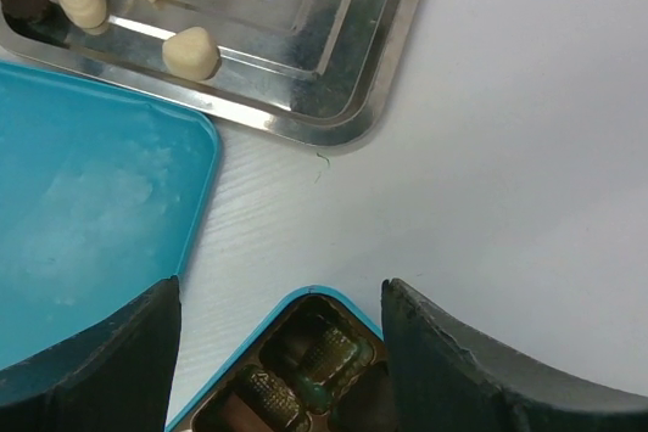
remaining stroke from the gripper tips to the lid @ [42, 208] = 12 cm.
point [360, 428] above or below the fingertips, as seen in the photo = Below.
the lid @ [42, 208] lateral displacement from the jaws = Left: 14 cm.
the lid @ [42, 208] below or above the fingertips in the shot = Above.
